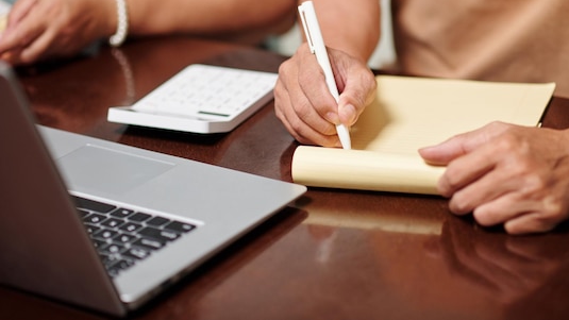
Need the closer of the laptop keyboard and the white pen to the camera.
Options: the white pen | the laptop keyboard
the laptop keyboard
I'm trying to figure out if the pen clip or the point at (230, 252) is closer to the camera. Which?
Options: the pen clip | the point at (230, 252)
the point at (230, 252)
Okay, the yellow notepad versus the point at (562, 77): which one's closer to the camera?
Options: the yellow notepad | the point at (562, 77)
the yellow notepad
Which one is more in the foreground, the point at (71, 90) or the point at (117, 237)?
Options: the point at (117, 237) | the point at (71, 90)
the point at (117, 237)
Are the camera and the white calculator separated by more than 200 centimeters?
Options: Yes | No
No
In three-dimensional space, how far apart are the pen clip at (306, 27) and the white calculator at (201, 101)?
Options: 25.5 centimeters | 45.7 centimeters | 14.2 centimeters
14.2 centimeters
For the log: distance between the white pen at (321, 59) and the point at (562, 77)?
Options: 21.1 centimeters | 37.4 centimeters
37.4 centimeters
